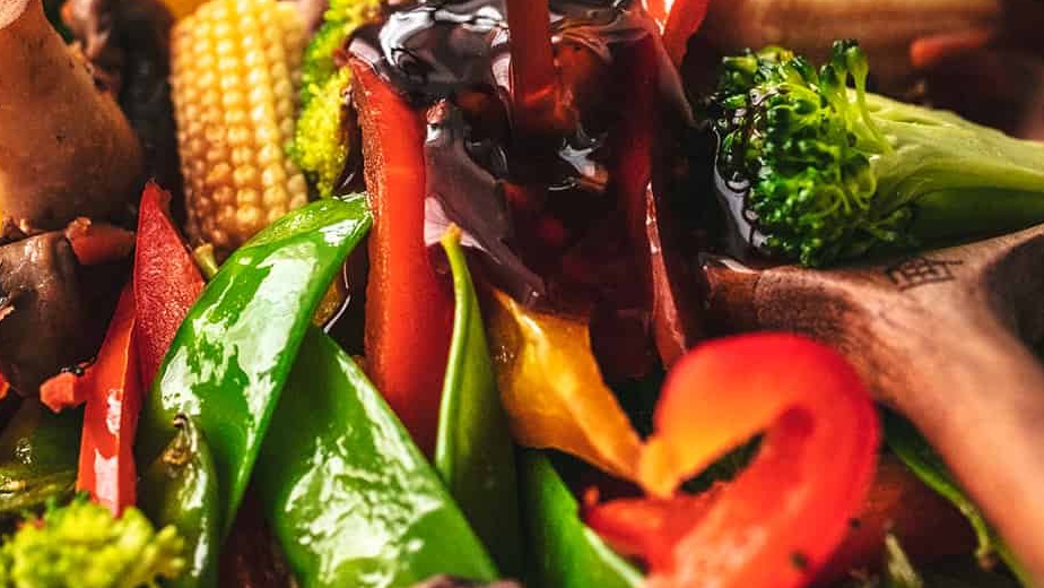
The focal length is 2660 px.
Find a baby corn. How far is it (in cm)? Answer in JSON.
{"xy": [850, 9], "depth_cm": 35.2}
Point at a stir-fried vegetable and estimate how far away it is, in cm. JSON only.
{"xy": [862, 164], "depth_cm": 31.4}
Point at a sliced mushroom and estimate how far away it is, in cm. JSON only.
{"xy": [33, 107], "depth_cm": 31.9}
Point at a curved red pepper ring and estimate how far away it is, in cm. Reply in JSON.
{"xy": [710, 558], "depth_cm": 28.2}
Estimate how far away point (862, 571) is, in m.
0.304
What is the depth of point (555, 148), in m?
0.313
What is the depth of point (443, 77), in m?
0.317
